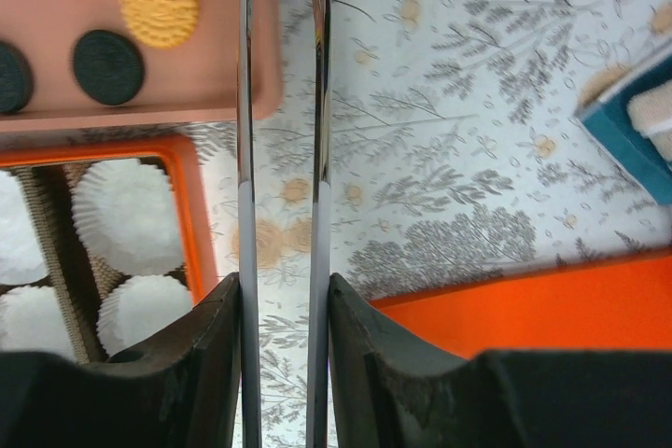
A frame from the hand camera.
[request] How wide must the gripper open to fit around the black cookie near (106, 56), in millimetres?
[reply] 47 millimetres.
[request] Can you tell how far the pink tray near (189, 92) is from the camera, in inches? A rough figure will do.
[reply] 11 inches.
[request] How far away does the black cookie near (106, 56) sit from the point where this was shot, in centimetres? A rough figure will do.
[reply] 26 centimetres.
